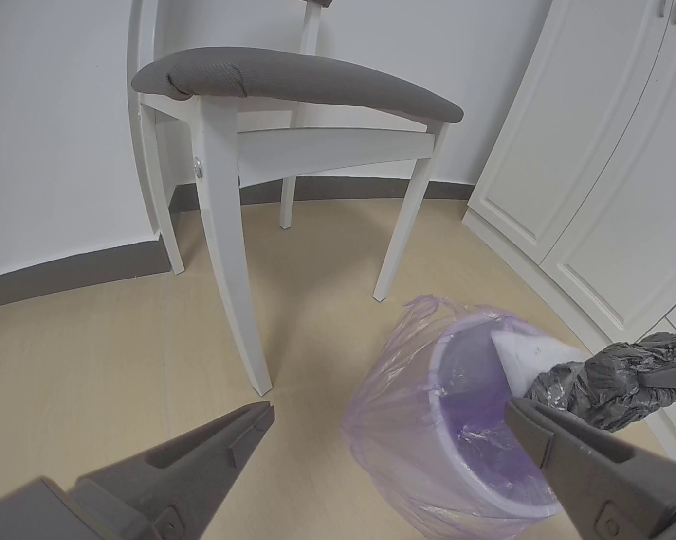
the spot at pixel column 204, row 282 camera depth ... 566 mm.
lens-to-spot at pixel column 335, row 109 distance ... 735 mm.
dist the spot at pixel column 360, row 146 to the spot at pixel column 561, row 93 ... 815 mm.
